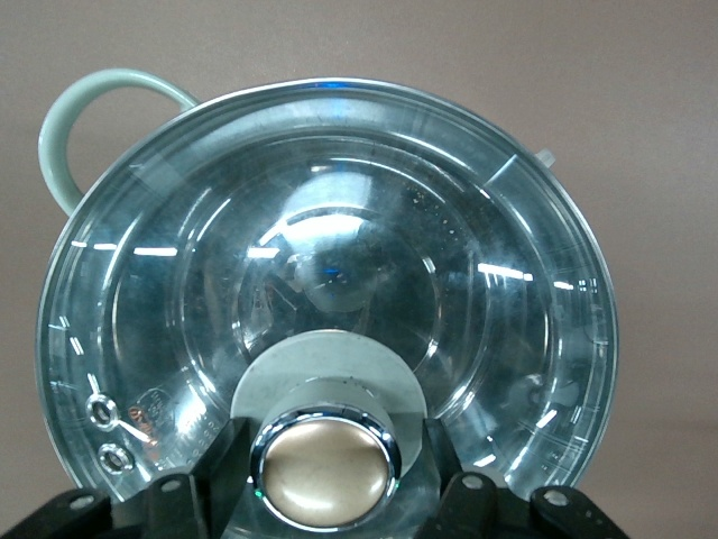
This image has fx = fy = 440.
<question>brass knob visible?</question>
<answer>yes</answer>
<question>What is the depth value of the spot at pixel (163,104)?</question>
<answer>28.3 centimetres</answer>
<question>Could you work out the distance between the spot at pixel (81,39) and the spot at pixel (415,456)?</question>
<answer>31.4 centimetres</answer>
